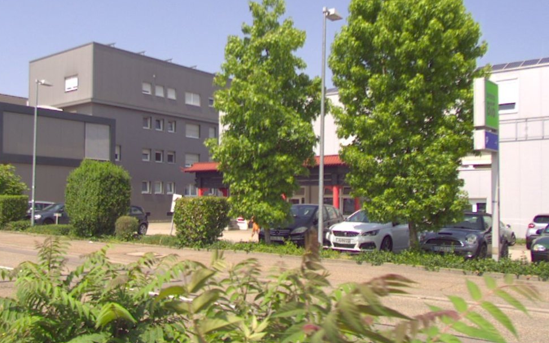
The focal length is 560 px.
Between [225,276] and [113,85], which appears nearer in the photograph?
[225,276]

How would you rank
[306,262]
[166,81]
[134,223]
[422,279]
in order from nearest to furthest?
[422,279], [306,262], [134,223], [166,81]

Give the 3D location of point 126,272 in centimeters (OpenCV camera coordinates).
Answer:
(-355, 235, 1313)

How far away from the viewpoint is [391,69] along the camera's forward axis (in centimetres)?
1416

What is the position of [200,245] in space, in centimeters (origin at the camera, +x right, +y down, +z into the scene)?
(-240, 230, 1784)

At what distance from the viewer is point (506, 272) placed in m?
12.7

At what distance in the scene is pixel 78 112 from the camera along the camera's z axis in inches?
1753

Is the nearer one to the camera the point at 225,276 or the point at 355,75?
the point at 225,276

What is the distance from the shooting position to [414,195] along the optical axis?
14.0 metres

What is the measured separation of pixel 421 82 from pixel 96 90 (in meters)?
36.0

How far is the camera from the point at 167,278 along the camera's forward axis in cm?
1239

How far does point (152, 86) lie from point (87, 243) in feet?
101

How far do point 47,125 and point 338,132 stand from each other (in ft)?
94.8

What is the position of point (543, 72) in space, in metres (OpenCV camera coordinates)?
(13.75, -4.97, 31.21)

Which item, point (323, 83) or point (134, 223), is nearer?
point (323, 83)

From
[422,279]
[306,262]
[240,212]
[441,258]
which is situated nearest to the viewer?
[422,279]

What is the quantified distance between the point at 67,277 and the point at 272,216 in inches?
258

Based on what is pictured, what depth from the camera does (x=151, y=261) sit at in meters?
15.4

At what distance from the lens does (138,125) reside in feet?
156

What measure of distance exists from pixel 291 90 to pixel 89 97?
31104 millimetres

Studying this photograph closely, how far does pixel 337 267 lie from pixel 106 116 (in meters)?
34.6

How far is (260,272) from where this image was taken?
13589 millimetres

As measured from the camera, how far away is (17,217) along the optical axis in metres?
25.2
